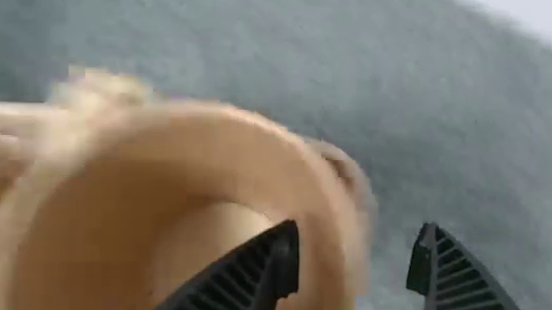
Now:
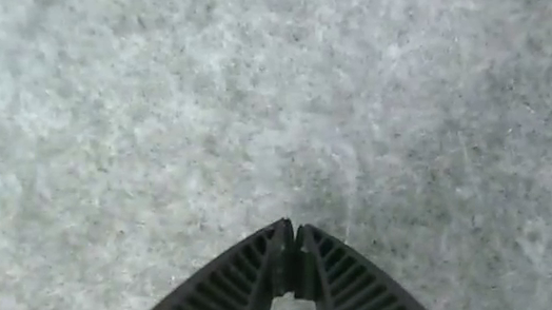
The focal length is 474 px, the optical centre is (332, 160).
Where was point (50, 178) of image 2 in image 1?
out of view
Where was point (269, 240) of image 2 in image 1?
on the gripper
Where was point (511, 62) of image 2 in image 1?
out of view
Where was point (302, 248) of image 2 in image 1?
on the gripper
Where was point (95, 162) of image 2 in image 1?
out of view
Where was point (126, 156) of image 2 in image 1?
out of view
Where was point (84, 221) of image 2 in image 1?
out of view
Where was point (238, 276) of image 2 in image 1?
on the gripper
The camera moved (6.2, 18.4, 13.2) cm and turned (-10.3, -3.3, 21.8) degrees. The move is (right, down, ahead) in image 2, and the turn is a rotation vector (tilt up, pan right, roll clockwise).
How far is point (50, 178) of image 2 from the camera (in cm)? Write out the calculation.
Match in image 1: out of view, so can't triangulate
Estimated depth: about 13.5 cm
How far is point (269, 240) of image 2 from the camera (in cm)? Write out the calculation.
Match in image 1: it moves with the camera, so can't triangulate
Estimated depth: about 11.9 cm
